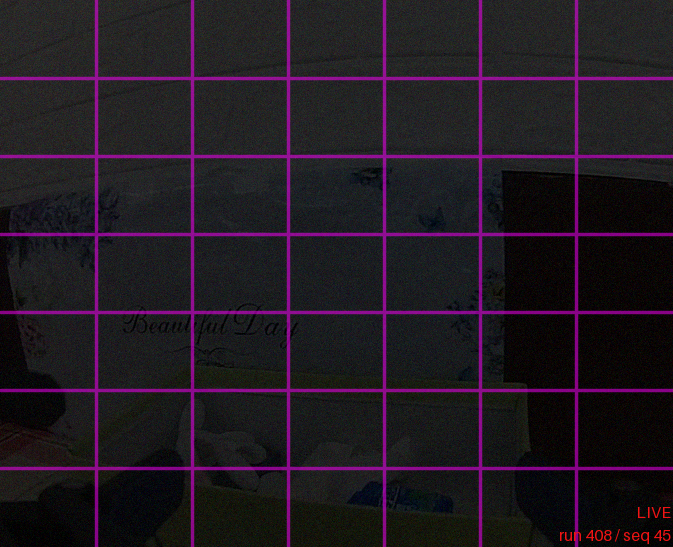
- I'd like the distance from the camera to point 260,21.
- ~39.1 centimetres.
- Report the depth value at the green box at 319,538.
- ~23.4 centimetres.
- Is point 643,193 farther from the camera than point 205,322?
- No.
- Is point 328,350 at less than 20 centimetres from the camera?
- No.
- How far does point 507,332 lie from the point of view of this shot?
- ~35.4 centimetres.
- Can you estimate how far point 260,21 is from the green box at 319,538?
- ~37.9 centimetres.
